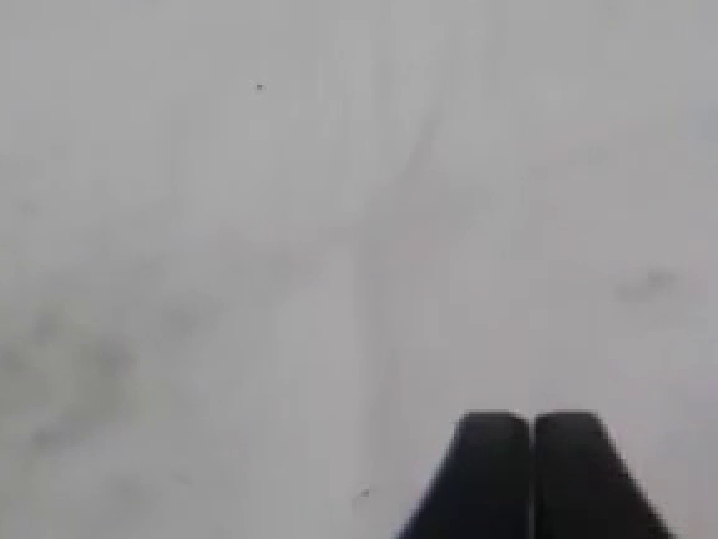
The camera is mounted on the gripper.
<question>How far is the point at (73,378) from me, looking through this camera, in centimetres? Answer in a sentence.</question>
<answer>The z-distance from the camera to the point at (73,378) is 29.2 cm.</answer>
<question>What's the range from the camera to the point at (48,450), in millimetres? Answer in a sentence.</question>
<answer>The distance between the lens and the point at (48,450) is 283 mm.</answer>
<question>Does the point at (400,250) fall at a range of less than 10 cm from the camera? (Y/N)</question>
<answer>N.</answer>
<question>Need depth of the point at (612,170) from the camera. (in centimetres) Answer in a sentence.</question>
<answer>The estimated depth of the point at (612,170) from the camera is 25.1 cm.</answer>
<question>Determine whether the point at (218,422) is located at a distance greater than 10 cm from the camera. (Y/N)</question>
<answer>Y.</answer>
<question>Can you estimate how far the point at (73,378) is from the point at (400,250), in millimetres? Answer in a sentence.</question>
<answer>The direct distance between the point at (400,250) and the point at (73,378) works out to 81 mm.</answer>
